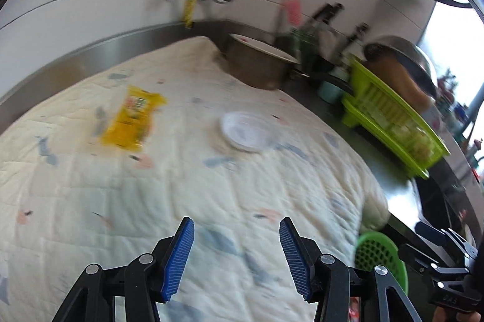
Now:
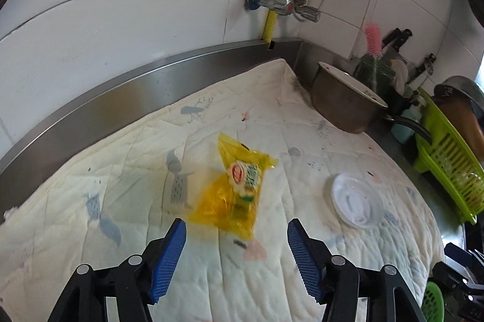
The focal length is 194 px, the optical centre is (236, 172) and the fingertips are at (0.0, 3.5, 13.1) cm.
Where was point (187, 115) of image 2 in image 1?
[114, 80]
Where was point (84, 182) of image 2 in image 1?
[39, 126]
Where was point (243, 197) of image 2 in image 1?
[131, 116]
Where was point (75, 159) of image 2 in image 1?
[33, 109]
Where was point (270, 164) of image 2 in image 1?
[161, 101]
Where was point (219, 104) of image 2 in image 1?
[140, 72]
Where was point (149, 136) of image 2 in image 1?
[84, 95]
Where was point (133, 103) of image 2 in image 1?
[74, 72]
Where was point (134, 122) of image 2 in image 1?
[74, 85]
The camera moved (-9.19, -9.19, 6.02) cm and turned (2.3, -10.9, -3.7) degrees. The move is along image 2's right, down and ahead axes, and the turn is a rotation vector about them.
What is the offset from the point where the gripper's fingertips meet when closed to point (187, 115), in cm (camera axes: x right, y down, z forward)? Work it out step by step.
Match in image 1: (114, 80)
Lens distortion: too large to triangulate
Estimated depth ≈ 26.3 cm
Right of the camera ≈ -7.0 cm
Down from the camera ≈ -8.2 cm
From the fingertips = (right, down, depth) − fingertips = (-7.0, -8.2, 26.3) − (0.0, 3.5, 13.1) = (-7.0, -11.7, 13.2) cm
Between the fingers? no
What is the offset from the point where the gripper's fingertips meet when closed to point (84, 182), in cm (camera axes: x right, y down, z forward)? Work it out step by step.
Match in image 1: (39, 126)
Lens distortion: too large to triangulate
Estimated depth ≈ 16.5 cm
Right of the camera ≈ -16.8 cm
Down from the camera ≈ 1.1 cm
From the fingertips = (right, down, depth) − fingertips = (-16.8, 1.1, 16.5) − (0.0, 3.5, 13.1) = (-16.8, -2.4, 3.4) cm
Between the fingers? no
